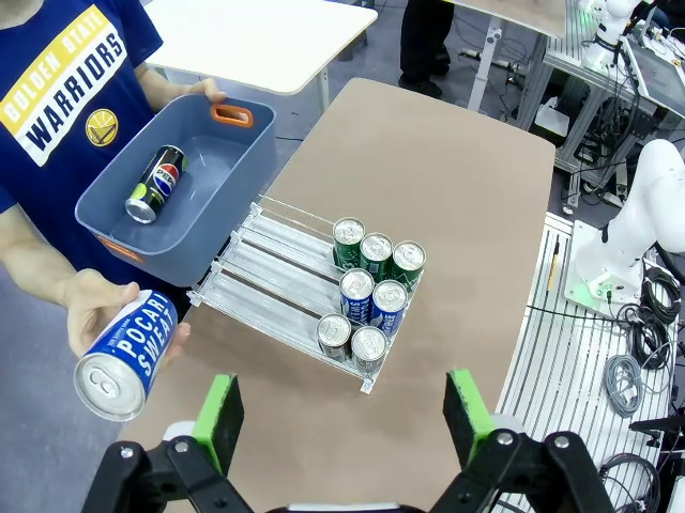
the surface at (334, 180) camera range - 841 mm.
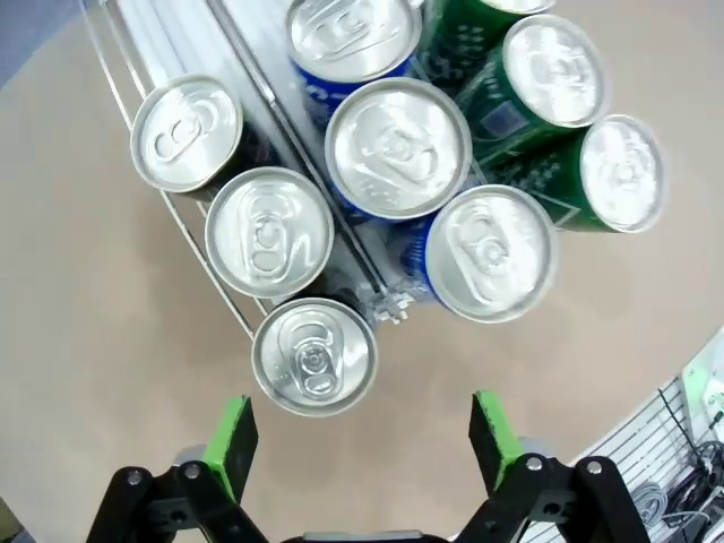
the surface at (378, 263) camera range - 280 mm.
